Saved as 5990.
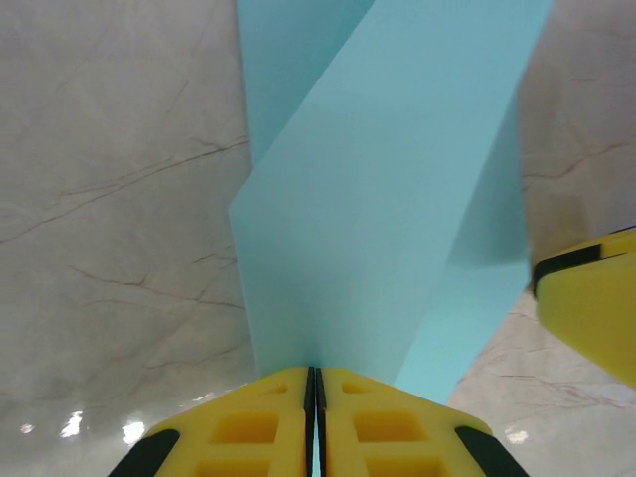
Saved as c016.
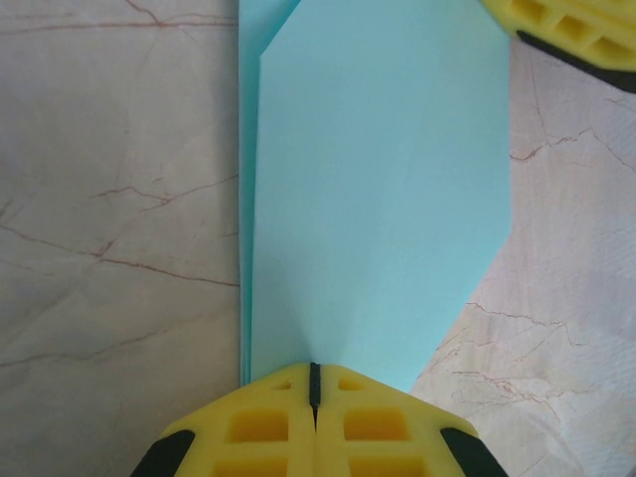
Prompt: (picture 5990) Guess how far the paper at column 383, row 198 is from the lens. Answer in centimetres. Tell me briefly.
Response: Depth: 10.8 centimetres.

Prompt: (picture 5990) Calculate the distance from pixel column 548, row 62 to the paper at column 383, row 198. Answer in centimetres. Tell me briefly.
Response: Just about 8.3 centimetres.

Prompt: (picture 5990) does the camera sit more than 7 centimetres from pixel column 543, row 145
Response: yes

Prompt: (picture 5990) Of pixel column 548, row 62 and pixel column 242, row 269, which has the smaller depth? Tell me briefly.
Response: Pixel column 242, row 269, by the look of it.

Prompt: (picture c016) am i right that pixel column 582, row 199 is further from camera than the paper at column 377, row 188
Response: yes

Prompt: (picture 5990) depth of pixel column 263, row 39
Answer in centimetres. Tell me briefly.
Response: Around 10.0 centimetres.

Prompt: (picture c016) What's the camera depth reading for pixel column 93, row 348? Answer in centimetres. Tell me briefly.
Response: Estimated at 6.7 centimetres.

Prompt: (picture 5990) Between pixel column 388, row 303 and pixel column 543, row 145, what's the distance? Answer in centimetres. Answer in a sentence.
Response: The distance is about 8.4 centimetres.

